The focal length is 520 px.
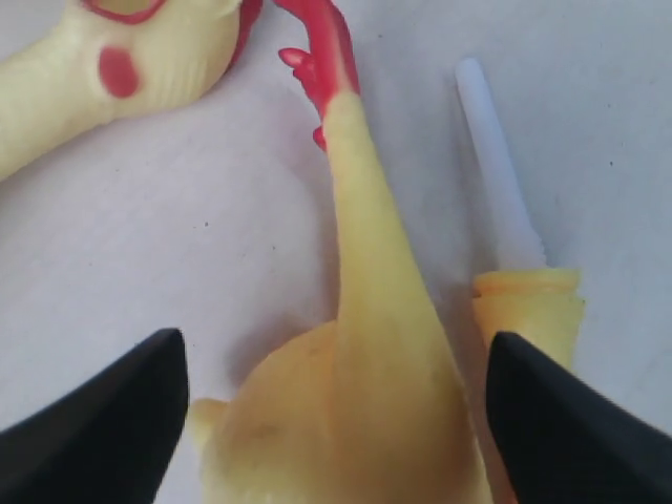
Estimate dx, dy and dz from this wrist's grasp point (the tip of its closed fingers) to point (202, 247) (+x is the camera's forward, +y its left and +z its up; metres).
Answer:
(0.070, 0.050, 0.025)

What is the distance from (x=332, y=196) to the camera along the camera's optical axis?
0.209m

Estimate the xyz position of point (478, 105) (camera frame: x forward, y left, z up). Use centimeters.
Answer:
(23.9, -6.6, 5.6)

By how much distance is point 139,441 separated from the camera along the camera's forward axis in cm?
9.4

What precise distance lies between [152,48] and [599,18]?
0.762 ft

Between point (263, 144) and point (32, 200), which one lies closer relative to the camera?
point (32, 200)

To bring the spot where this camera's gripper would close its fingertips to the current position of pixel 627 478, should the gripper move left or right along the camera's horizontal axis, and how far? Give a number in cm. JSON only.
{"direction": "right", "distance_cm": 3.6}

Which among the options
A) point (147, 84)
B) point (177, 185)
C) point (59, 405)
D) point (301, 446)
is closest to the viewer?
point (59, 405)

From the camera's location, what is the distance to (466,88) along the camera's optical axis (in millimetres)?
240

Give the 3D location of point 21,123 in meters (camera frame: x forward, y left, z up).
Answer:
(0.155, 0.093, 0.031)

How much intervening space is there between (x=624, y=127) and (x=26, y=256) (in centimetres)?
26.9

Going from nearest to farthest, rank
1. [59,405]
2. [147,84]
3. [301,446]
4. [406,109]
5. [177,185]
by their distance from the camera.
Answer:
[59,405], [301,446], [147,84], [177,185], [406,109]

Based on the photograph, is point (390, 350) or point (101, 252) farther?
point (101, 252)

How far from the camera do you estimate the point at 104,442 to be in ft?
0.263

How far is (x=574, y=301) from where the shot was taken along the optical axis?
0.616ft

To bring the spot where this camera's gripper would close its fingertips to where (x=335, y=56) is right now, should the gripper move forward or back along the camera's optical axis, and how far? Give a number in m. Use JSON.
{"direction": "forward", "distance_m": 0.019}

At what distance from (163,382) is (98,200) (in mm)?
104

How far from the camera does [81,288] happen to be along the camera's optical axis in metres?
0.176

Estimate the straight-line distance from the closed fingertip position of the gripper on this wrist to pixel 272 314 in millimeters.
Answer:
76

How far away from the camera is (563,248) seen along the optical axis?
23.3 cm

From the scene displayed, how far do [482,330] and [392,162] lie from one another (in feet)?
0.255

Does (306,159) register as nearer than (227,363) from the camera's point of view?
No

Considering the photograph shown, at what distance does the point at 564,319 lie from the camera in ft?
0.606

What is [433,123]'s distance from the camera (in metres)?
0.232

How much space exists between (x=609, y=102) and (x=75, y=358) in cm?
26.3

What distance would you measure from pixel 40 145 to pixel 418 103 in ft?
0.491

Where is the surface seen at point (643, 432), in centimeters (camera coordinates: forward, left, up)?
(7.8, -4.6, -3.1)
